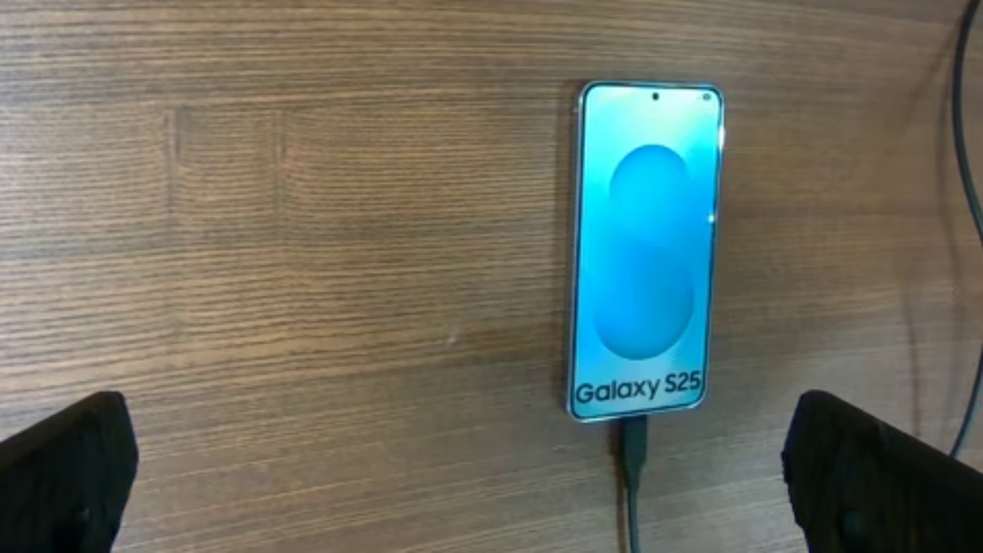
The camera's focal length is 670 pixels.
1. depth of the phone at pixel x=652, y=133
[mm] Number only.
288
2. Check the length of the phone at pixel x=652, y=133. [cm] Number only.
14.6
